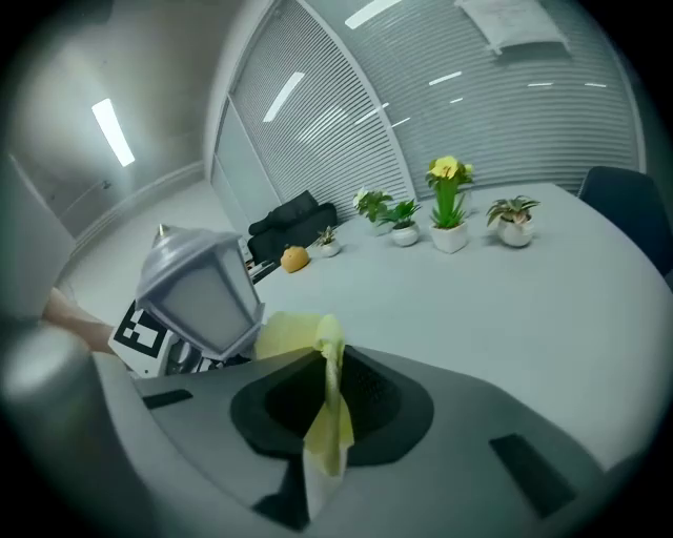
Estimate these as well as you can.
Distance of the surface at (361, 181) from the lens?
80.8 cm
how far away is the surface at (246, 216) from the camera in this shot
221.9 cm
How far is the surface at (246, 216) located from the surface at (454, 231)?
262.8 cm
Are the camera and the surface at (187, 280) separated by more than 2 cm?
Yes
